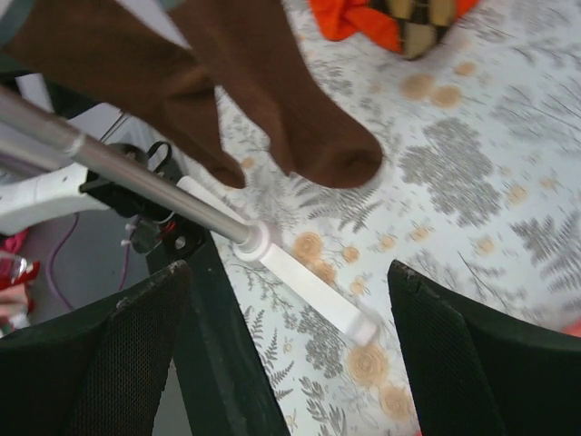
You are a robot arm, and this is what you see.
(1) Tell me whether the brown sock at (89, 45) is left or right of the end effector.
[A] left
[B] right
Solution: [A] left
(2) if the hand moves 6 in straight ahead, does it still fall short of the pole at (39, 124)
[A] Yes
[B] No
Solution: [B] No
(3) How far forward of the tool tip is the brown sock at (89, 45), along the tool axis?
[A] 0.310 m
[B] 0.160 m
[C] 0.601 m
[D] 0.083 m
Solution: [B] 0.160 m
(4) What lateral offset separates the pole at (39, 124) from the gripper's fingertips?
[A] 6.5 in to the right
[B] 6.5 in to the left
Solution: [B] 6.5 in to the left
